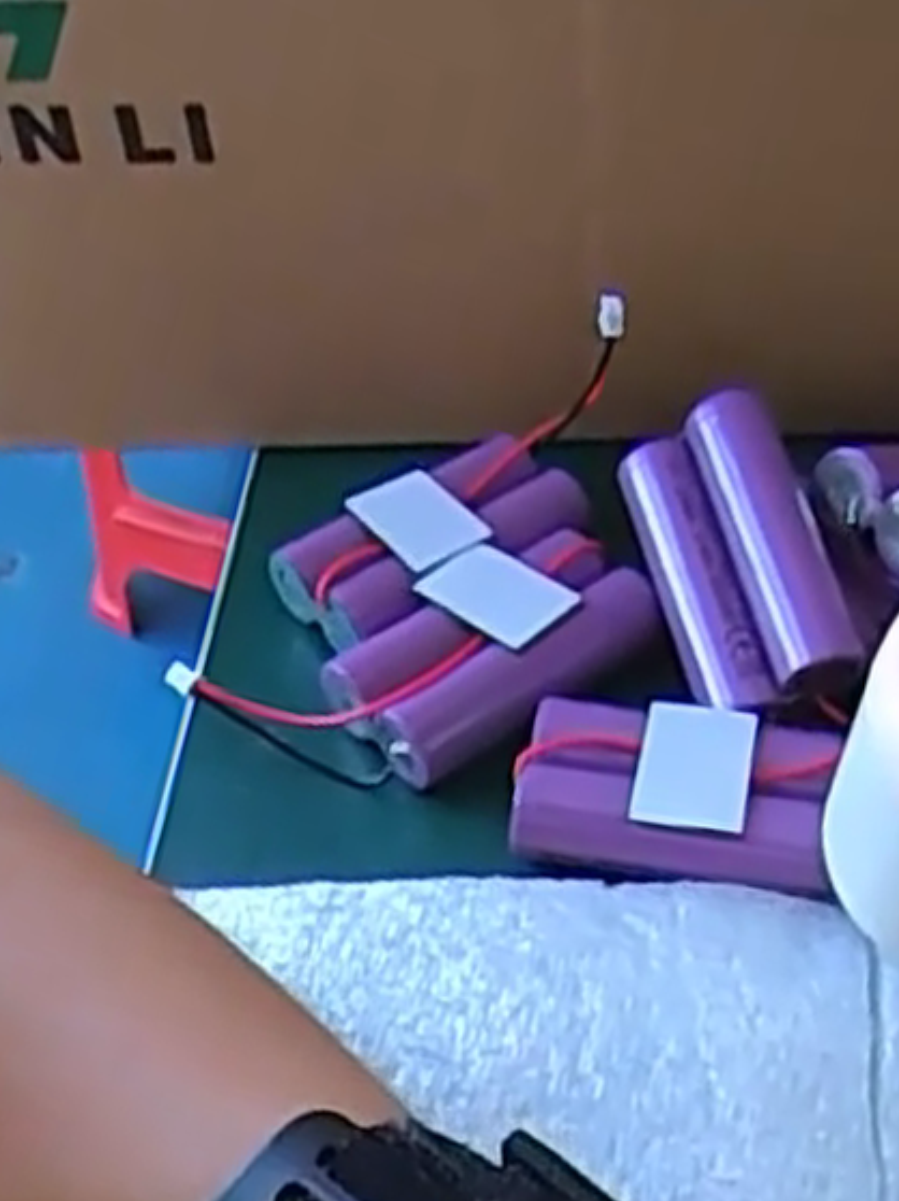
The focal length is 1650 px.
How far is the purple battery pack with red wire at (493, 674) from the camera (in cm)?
34.6
